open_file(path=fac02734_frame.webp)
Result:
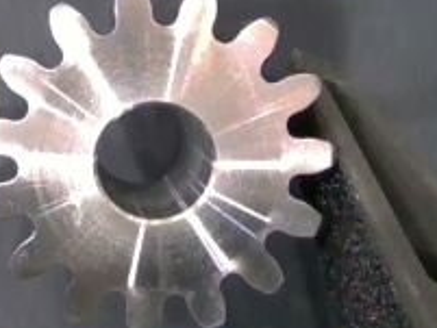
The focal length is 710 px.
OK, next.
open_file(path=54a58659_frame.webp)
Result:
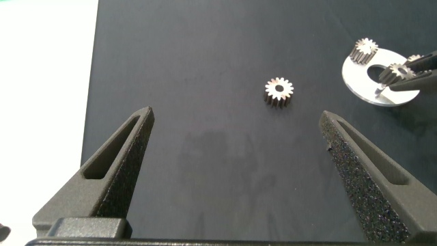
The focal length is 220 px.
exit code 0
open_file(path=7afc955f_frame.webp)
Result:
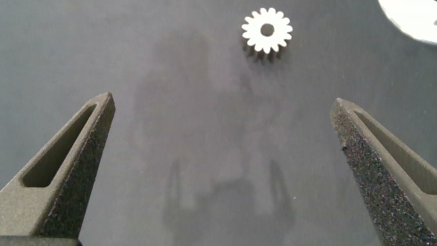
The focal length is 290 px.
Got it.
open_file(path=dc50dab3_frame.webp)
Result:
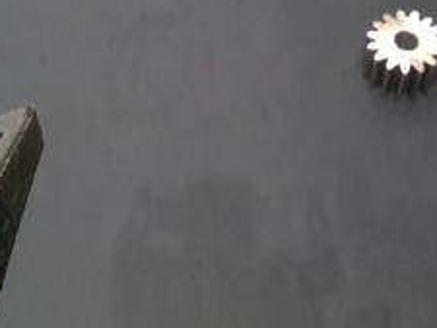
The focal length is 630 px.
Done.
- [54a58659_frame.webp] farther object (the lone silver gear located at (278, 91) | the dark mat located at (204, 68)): dark mat
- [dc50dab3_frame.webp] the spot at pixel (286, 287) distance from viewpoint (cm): 36.7
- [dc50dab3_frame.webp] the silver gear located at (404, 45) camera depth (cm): 41.2
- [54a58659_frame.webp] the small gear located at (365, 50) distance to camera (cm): 42.4
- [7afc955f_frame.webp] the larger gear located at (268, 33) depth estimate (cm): 31.2
